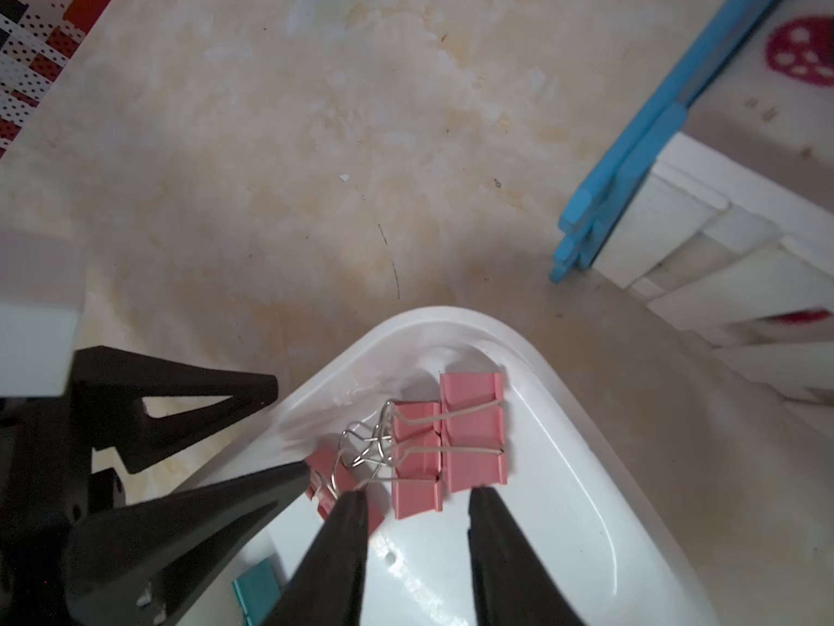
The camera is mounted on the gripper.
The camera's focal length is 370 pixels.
### Which direction, left or right, aligns the end effector with the pink binder clips located at x=444, y=441?
Right.

### How far ahead of the fingertips is the pink binder clips located at x=444, y=441, measured along the gripper's pointing direction, in meters?
Around 0.073m.

